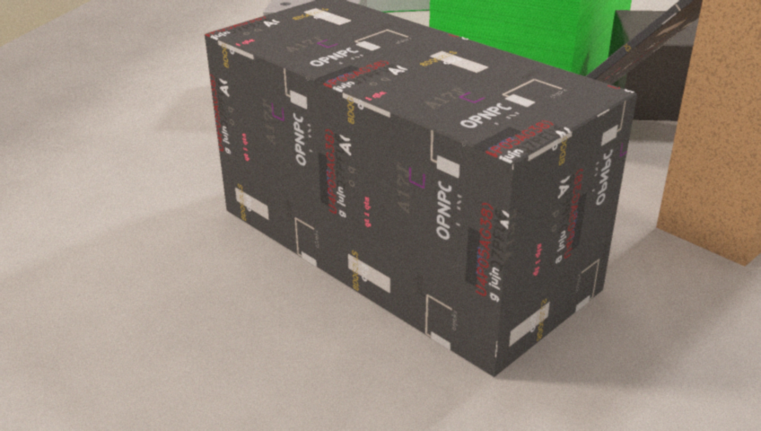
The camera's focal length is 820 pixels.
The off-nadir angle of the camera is 58°.
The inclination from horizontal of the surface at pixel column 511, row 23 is 90°.
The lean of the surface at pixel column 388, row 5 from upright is 2°.
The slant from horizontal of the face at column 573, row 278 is 90°.
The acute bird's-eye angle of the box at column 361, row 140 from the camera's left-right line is 45°.
